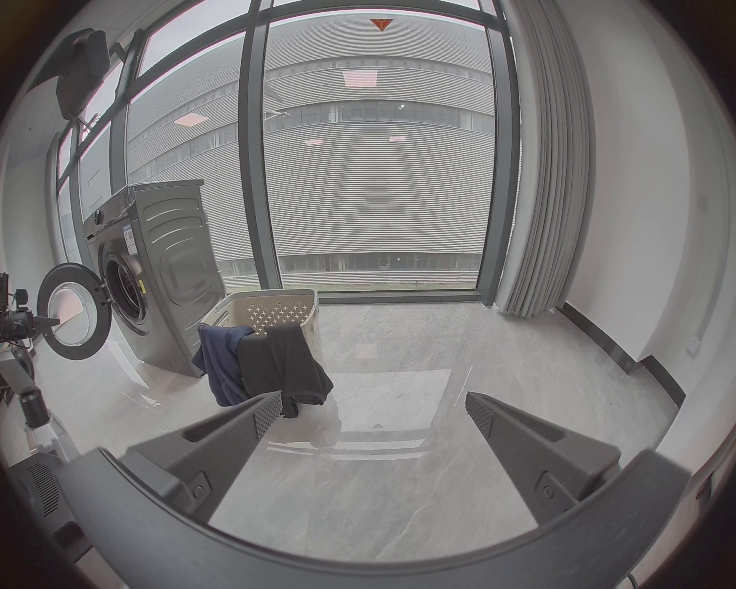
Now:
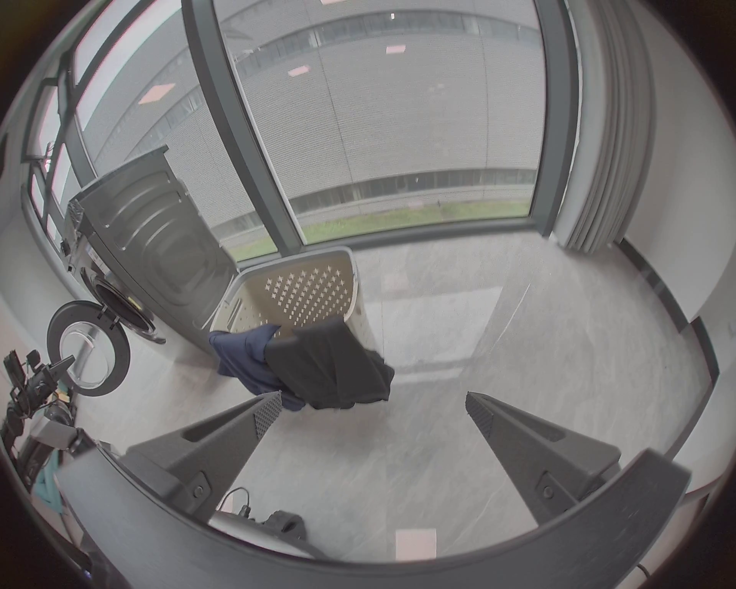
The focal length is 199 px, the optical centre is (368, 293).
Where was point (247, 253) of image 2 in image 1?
[233, 289]
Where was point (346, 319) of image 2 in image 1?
[302, 325]
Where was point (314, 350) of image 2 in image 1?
[275, 345]
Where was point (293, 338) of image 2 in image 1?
[262, 335]
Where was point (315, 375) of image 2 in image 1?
[270, 372]
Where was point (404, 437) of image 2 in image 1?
[336, 449]
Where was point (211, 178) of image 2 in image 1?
[223, 218]
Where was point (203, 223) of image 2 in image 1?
[211, 250]
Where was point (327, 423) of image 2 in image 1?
[271, 430]
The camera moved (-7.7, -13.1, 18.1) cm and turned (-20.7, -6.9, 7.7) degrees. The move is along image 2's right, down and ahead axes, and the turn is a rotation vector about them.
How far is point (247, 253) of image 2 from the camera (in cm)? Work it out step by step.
In image 1: (233, 289)
Lens distortion: too large to triangulate
Estimated depth ≈ 122.7 cm
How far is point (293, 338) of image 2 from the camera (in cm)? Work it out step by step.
In image 1: (262, 335)
Lens distortion: too large to triangulate
Estimated depth ≈ 38.1 cm
